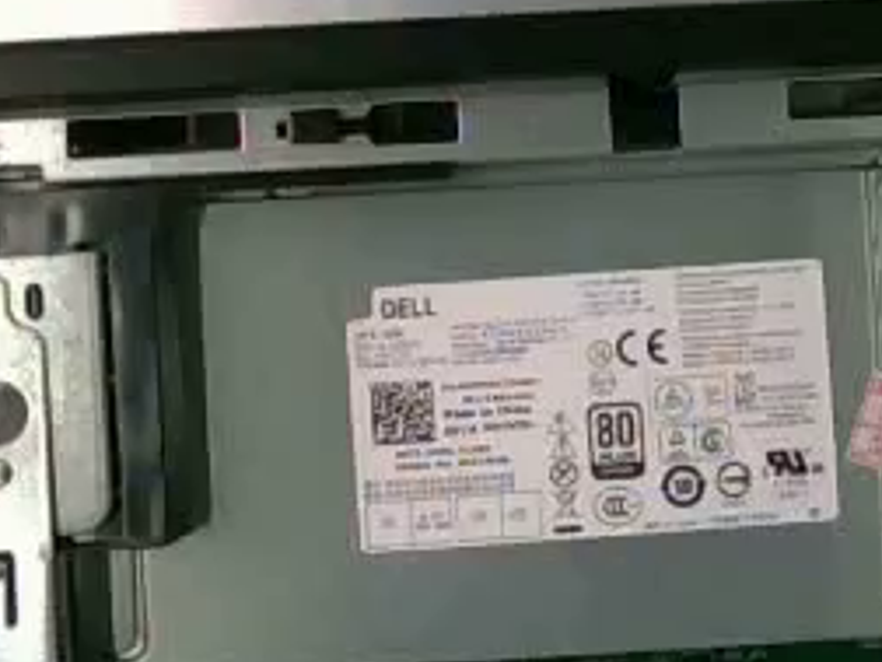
the white sticker near (628,401) - width	4.2 centimetres
the white sticker near (628,401) size along longest axis	7.8 centimetres
